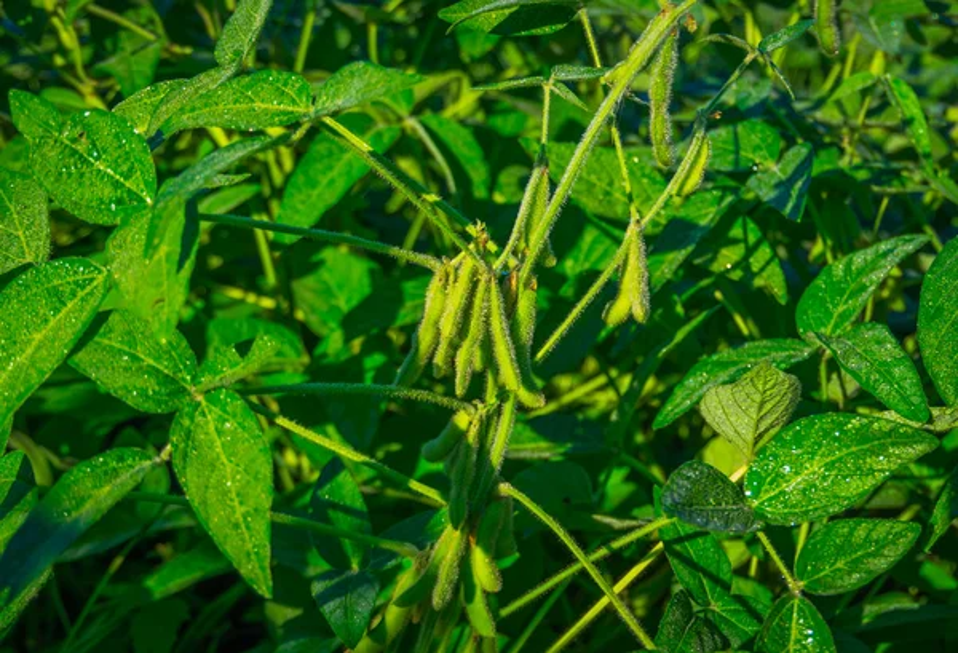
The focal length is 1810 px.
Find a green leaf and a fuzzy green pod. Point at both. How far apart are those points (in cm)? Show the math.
Green leaf: at (229, 479), depth ≈ 59.6 cm
Fuzzy green pod: at (663, 101), depth ≈ 64.4 cm
Offset across the image ≈ 19.8 cm
Depth offset = 64.4 - 59.6 = 4.8 cm
Distance = √(offset across the image² + depth offset²) = √(19.8² + 4.8²) = 20.4 cm
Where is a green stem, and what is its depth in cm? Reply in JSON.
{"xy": [324, 237], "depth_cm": 63.8}
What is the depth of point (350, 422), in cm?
83.6
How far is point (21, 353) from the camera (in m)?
0.60
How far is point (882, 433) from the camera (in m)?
0.64
